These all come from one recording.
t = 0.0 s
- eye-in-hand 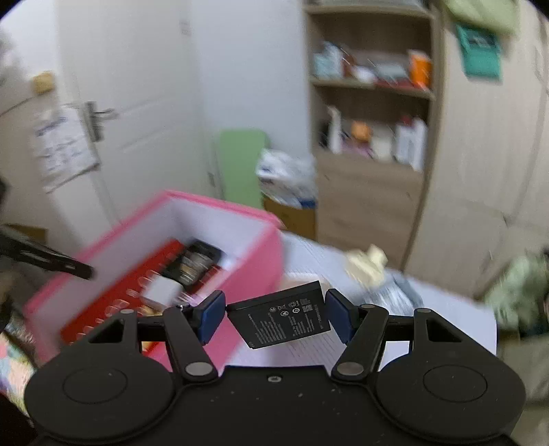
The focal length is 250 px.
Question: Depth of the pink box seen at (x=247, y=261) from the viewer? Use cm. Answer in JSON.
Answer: {"result_cm": 25.9}

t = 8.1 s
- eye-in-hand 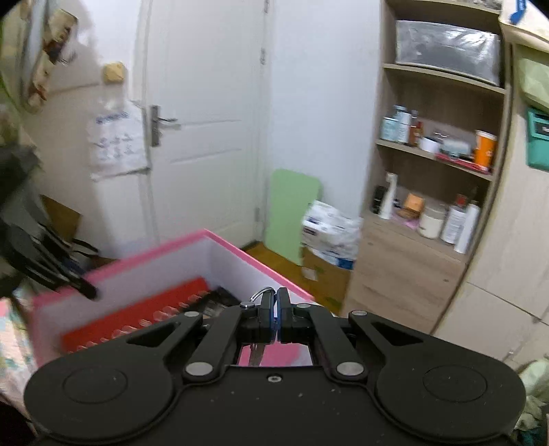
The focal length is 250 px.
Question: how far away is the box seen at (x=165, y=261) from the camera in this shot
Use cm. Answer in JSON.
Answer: {"result_cm": 34.9}

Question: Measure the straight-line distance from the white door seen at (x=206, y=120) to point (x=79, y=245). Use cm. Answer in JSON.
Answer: {"result_cm": 91.2}

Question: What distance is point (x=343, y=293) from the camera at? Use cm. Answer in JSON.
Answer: {"result_cm": 132.5}

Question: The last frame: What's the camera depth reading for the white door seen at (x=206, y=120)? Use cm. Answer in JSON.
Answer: {"result_cm": 124.7}

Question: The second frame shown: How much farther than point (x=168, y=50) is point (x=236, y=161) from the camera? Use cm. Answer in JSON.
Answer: {"result_cm": 61.1}

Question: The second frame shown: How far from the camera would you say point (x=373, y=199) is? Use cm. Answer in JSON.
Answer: {"result_cm": 103.0}

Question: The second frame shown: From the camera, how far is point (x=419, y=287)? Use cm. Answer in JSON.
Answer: {"result_cm": 89.3}

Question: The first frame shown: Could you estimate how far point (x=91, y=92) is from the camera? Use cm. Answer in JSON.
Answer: {"result_cm": 81.4}

